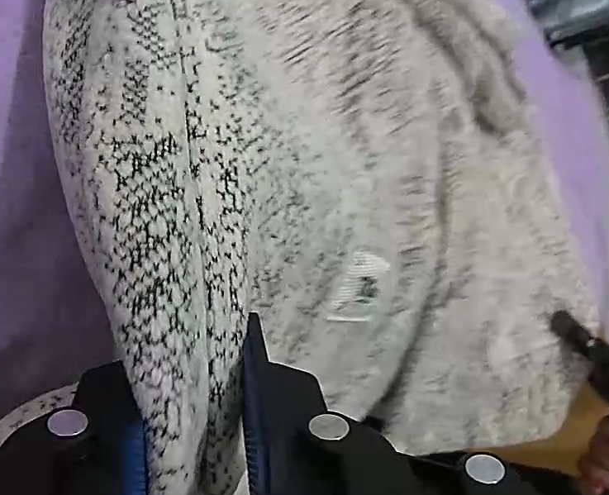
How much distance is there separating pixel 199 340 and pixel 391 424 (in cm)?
27.7

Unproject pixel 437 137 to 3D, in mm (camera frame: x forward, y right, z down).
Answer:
(285, 78, -61)

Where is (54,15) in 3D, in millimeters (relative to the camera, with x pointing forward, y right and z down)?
(112, -63, -61)

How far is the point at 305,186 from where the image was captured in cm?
18.8

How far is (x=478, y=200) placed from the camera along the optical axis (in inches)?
13.55

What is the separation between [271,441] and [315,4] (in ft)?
0.67

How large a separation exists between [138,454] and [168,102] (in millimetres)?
67

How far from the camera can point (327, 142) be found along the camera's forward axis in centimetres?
20.5

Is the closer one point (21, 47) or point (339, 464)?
point (339, 464)

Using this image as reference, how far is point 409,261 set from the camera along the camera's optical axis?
262 millimetres

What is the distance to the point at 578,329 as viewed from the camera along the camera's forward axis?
379 millimetres

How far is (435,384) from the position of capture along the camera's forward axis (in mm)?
341

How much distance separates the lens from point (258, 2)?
0.20 metres

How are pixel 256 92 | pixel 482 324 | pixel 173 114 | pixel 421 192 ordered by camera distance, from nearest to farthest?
pixel 173 114 → pixel 256 92 → pixel 421 192 → pixel 482 324

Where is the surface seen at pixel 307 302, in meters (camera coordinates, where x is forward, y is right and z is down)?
(0.196, 0.001, 0.021)

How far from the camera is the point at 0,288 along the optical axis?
12.2 cm

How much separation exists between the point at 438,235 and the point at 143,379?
0.23 m

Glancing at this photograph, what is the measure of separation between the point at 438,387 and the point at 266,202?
0.767 feet

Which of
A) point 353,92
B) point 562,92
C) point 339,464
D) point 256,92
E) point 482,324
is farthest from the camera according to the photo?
point 562,92

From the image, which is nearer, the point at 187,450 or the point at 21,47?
the point at 187,450

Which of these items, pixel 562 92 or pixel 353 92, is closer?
pixel 353 92

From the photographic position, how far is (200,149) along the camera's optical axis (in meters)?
0.11

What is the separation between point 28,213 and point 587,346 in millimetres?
404
